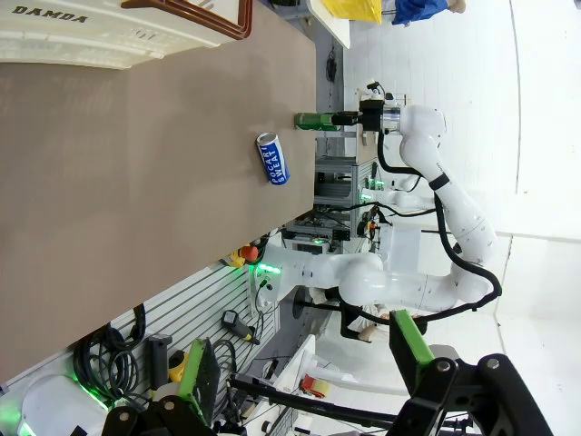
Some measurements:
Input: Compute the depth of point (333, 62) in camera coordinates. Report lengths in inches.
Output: 152.0 inches
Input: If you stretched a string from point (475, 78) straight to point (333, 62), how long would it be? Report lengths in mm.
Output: 1863 millimeters
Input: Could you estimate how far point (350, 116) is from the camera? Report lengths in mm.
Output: 850 millimeters
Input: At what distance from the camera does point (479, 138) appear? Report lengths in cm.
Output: 365.1 centimeters
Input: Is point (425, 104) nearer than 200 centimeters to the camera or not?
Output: No
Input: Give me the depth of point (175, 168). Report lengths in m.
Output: 0.509 meters
